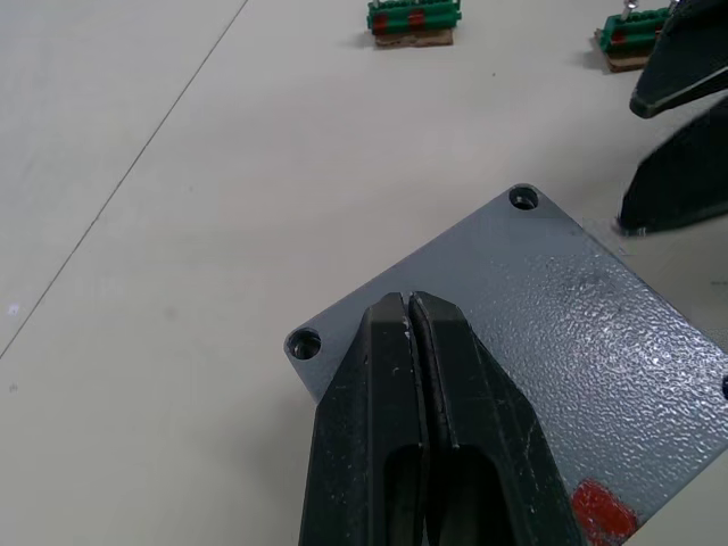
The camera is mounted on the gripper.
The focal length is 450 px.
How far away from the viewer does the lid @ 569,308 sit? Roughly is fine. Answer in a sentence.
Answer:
I'd say 103 millimeters.
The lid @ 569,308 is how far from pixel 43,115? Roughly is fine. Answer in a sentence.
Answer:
I get 284 millimeters.
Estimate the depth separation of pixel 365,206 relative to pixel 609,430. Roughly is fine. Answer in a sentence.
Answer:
Pixel 365,206 is 103 millimeters farther back.
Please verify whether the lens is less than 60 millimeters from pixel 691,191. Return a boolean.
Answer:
false
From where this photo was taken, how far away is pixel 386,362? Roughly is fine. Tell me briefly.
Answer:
70 millimeters or so.
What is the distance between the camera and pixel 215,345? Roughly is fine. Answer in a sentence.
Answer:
I'd say 168 millimeters.
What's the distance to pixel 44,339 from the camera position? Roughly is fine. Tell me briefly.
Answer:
About 178 millimeters from the camera.
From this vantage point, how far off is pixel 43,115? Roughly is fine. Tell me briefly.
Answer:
Close to 246 millimeters.
